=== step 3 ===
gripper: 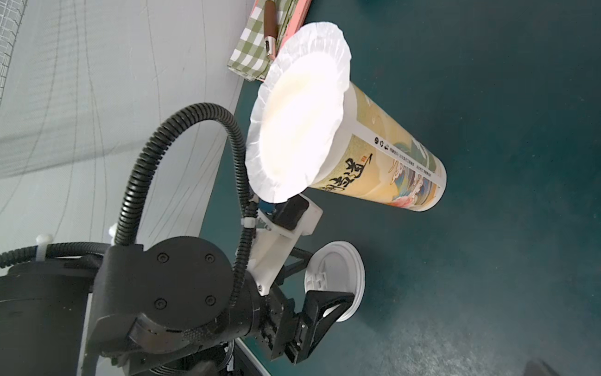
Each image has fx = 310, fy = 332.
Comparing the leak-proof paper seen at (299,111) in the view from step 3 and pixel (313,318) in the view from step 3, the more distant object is pixel (313,318) in the view from step 3.
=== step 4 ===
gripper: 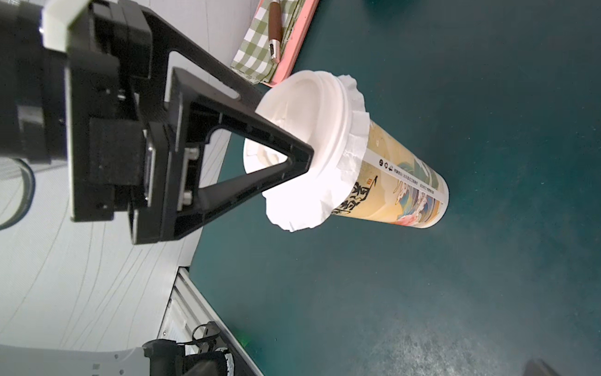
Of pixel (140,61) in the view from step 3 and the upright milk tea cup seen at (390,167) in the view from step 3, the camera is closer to the upright milk tea cup seen at (390,167) in the view from step 3.
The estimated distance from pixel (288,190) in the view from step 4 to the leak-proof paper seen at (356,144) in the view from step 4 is 0.055 m.
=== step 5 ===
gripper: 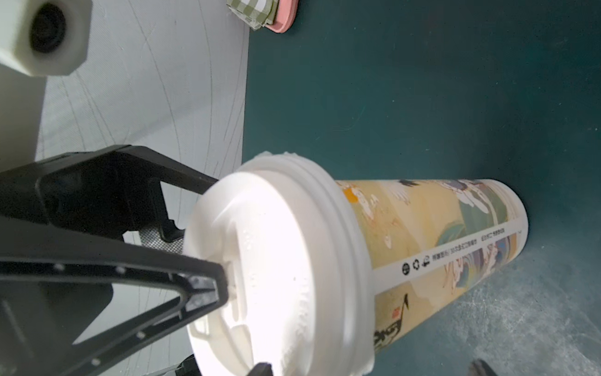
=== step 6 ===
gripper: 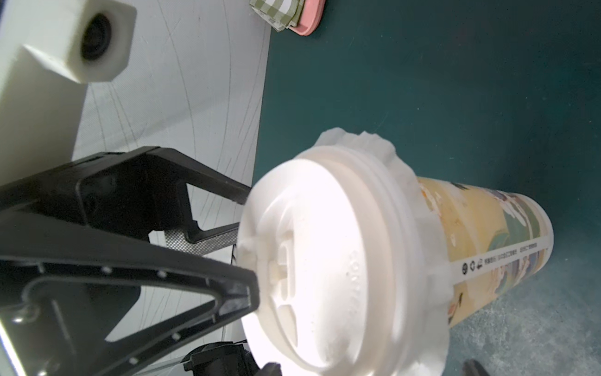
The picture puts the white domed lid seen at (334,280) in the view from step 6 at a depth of 0.102 m.
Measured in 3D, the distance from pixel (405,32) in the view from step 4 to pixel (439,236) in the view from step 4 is 0.262 m.
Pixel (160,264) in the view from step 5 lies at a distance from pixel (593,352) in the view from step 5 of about 0.235 m.
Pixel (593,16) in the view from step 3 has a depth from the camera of 0.233 m.
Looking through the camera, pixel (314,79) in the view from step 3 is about 0.217 m away.
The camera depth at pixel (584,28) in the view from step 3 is 0.237 m.
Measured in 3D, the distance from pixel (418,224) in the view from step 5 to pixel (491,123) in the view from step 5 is 0.143 m.
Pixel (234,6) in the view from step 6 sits 0.590 m from the camera.
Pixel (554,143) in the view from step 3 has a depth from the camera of 0.233 m.
